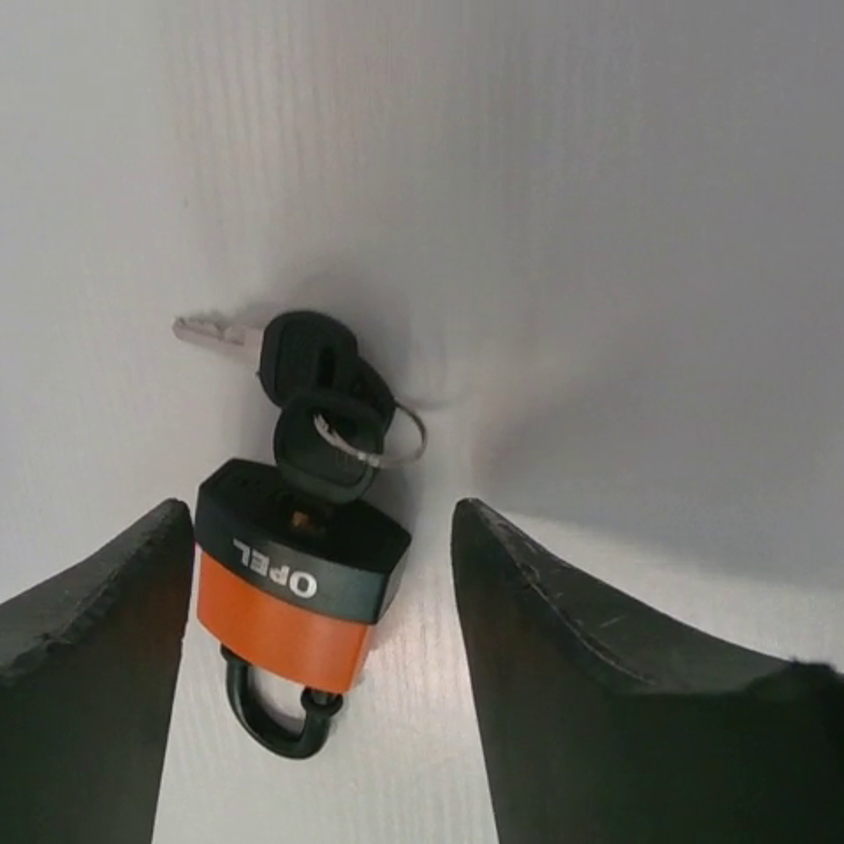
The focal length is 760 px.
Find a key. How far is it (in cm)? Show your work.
Location: (324, 473)
Opposite edges: (311, 494), (345, 394)
Span in pixels = sqrt((345 - 311)**2 + (494 - 394)**2) = 106 px
Real span ~ 2.0 cm
Distance from the camera = focal length * real span / span in pixels = 760 * 2.0 / 106 = 14.3 cm
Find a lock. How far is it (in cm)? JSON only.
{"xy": [298, 579], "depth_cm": 15.3}
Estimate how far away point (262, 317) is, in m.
0.170
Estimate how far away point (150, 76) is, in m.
0.167
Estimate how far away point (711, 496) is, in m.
0.131
